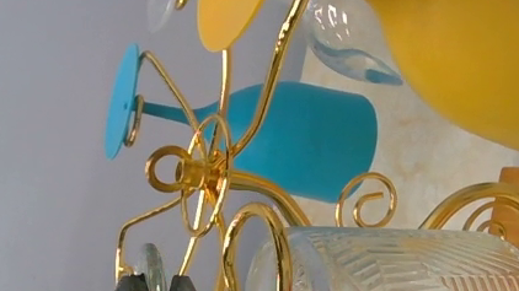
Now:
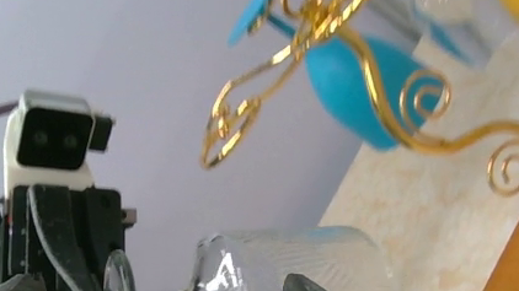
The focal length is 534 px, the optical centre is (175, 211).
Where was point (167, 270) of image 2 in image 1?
out of view
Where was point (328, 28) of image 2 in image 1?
[222, 199]
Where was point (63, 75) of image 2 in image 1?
out of view
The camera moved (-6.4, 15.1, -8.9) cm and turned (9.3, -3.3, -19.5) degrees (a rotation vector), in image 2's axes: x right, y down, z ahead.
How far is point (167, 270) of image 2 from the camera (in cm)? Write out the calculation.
In image 1: out of view, so can't triangulate
Estimated depth ~ 89.0 cm
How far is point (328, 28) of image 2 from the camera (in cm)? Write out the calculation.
In image 1: (222, 199)
Lens distortion: small
Corrected for the turn = (222, 199) rotated by (-9.3, 3.3, 19.5) degrees = (240, 307)
Shift in y = 307 - 28 = 279 px
Pixels from centre = 307 - 211 = 96 px
Depth = (focal length * move down - pixels from centre * move ahead) / shift = (534 * 15.1 - 96 * (-8.9)) / 279 = (8063.4 - (-854.4)) / 279 = 8917.8 / 279 = 32.0 cm
